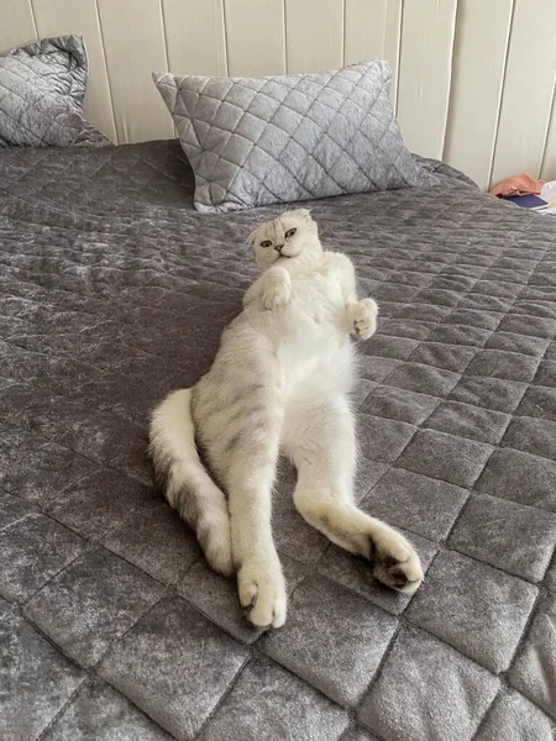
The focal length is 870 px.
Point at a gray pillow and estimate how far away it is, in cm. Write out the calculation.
Position in the image: (289, 136)
Endpoints: (178, 133), (400, 138)
Size in pixels = √((400 - 178)² + (138 - 133)²) = 222 px
Actual size ≈ 60.0 cm
Distance from the camera = focal length · actual size / size in pixels = 870 · 60.0 / 222 = 235.1 cm
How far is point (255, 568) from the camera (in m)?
1.062
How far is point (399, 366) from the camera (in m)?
1.463
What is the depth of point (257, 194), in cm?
230.5
